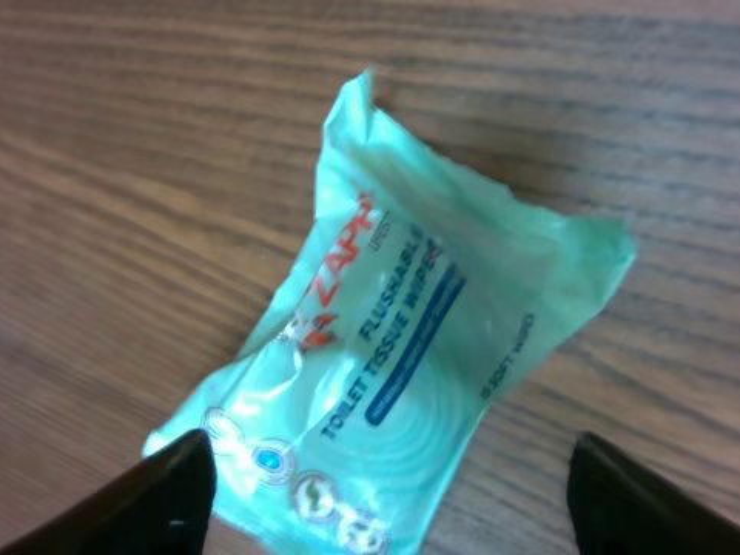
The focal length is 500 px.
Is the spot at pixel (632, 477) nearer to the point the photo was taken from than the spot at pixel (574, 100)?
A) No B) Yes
B
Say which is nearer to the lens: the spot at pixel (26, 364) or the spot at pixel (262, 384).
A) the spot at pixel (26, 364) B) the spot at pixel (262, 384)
B
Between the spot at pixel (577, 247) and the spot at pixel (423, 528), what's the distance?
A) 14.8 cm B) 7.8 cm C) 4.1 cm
B
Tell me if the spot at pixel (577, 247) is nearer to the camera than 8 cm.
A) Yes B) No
B
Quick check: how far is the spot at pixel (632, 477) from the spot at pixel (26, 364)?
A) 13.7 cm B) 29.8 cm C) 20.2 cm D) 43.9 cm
C
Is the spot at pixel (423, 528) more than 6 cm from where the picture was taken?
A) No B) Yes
B
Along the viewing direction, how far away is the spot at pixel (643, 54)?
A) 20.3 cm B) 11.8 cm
B
